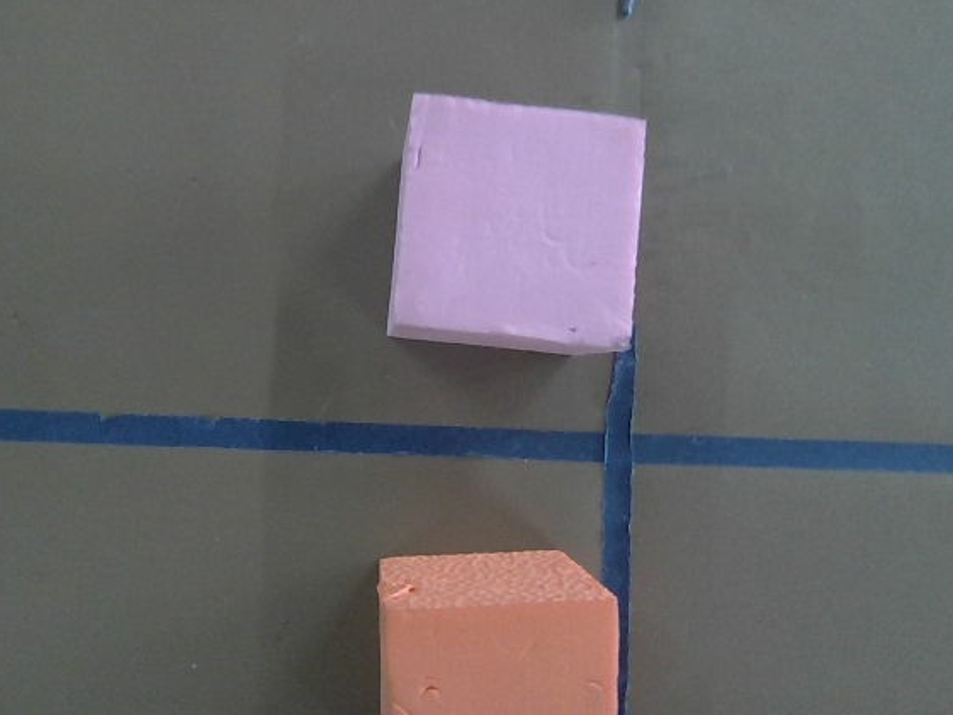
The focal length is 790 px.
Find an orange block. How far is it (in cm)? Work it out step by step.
Pixel: (490, 634)
Edge pixels: (381, 632), (617, 632)
Apparent span = 617 - 381 = 236 px
Real span ≈ 5.7 cm
Depth = focal length * real span / apparent span = 790 * 5.7 / 236 = 19.1 cm
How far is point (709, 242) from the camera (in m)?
0.263
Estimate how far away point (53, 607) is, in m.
0.234
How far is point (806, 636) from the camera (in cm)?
25.5
